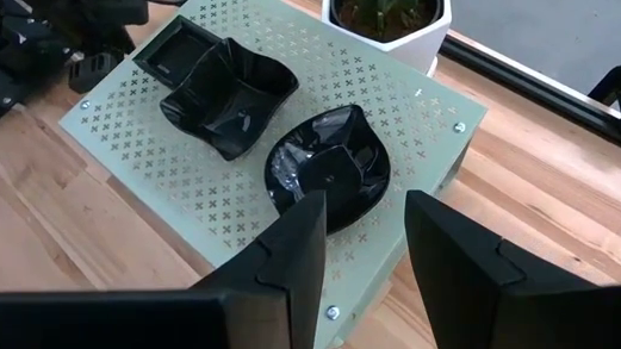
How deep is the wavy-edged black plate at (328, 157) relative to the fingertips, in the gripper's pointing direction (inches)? 6.5in from the fingertips.
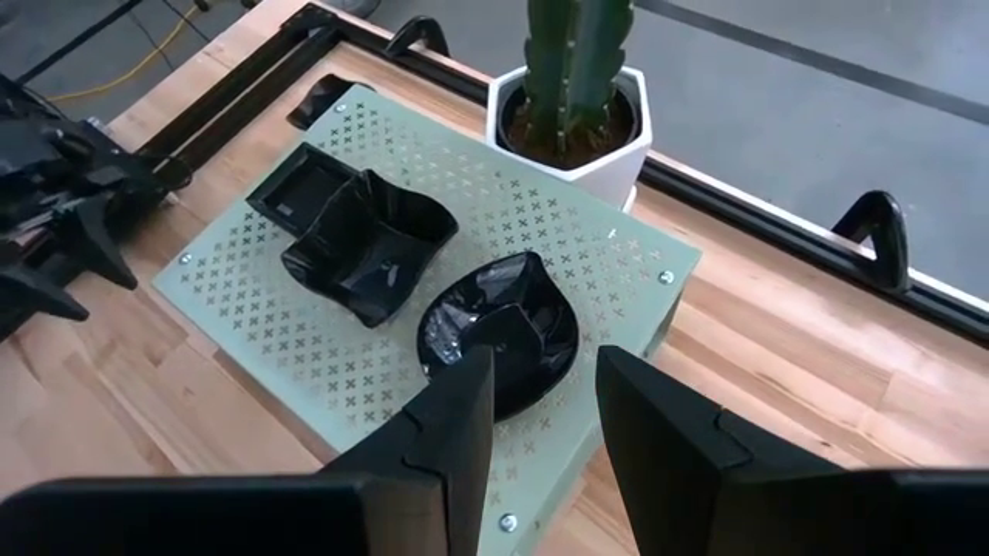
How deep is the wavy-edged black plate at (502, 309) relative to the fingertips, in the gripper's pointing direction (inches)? 6.7in from the fingertips.
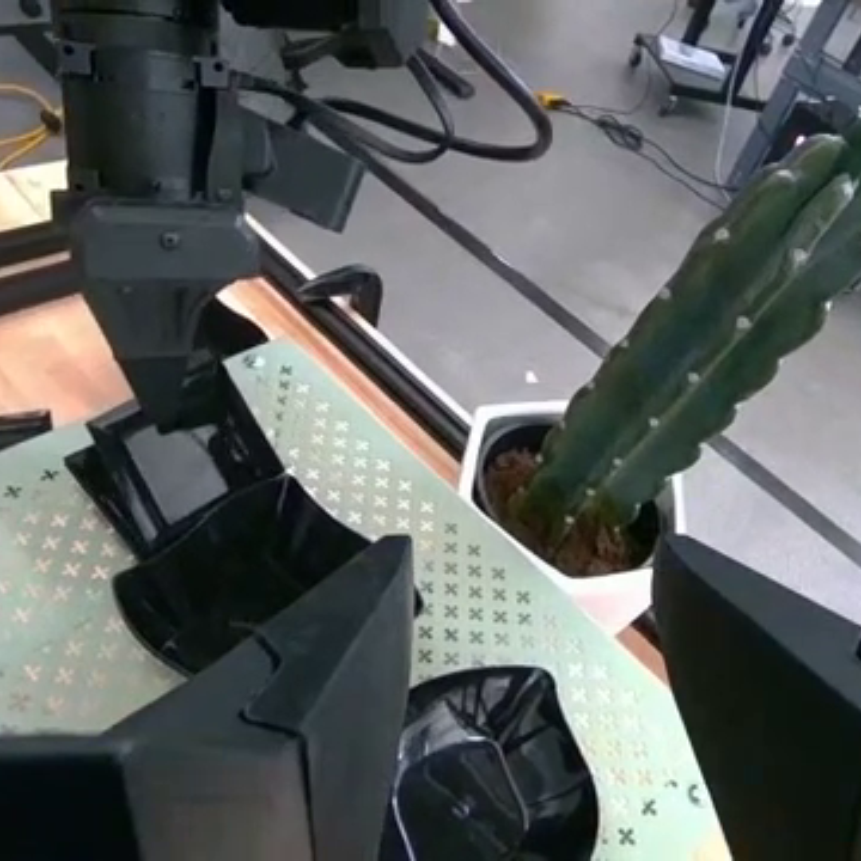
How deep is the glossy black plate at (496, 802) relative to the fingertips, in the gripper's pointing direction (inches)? 4.3in from the fingertips.
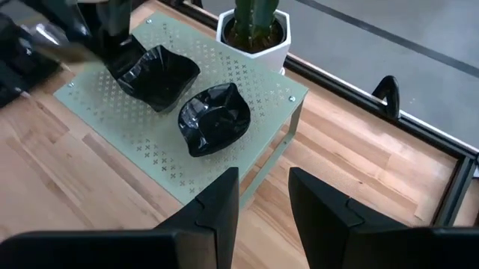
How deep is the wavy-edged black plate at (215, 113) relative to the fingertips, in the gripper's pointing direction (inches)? 8.0in from the fingertips.
